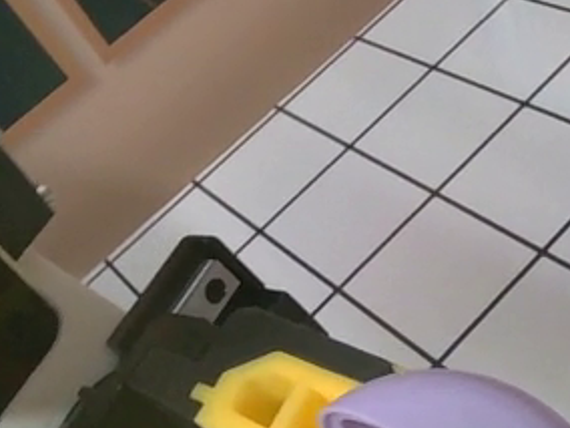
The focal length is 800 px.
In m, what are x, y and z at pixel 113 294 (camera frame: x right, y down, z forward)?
(-0.137, 0.065, 0.649)

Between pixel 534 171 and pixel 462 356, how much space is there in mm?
150

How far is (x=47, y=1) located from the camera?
2.109 feet

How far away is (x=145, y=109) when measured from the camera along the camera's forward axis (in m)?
0.72

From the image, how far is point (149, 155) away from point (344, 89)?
18.9cm

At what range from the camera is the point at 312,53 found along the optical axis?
752 mm

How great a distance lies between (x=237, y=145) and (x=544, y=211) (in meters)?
0.29

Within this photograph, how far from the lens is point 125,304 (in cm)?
63.6

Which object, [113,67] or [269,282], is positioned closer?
[269,282]

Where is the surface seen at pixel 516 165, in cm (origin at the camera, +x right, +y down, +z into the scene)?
(16.4, -3.4, 55.1)

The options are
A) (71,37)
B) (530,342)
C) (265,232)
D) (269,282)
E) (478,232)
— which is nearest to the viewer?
(530,342)

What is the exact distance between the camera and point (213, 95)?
29.66 inches

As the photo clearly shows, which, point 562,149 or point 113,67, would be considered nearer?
point 562,149

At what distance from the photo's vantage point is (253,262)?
60.4cm

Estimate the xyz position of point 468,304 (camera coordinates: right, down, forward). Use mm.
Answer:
(117, 58, 495)

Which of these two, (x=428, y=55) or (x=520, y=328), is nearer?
(x=520, y=328)

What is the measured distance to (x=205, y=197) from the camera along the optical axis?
0.68 metres

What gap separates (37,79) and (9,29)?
4.5 centimetres

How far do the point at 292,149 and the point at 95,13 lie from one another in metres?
0.19

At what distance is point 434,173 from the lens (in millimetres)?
582

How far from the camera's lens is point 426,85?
65.0 centimetres

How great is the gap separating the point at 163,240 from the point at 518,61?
0.32 m

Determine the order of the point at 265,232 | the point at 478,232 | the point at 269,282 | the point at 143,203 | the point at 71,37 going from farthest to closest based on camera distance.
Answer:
the point at 143,203 → the point at 71,37 → the point at 265,232 → the point at 269,282 → the point at 478,232
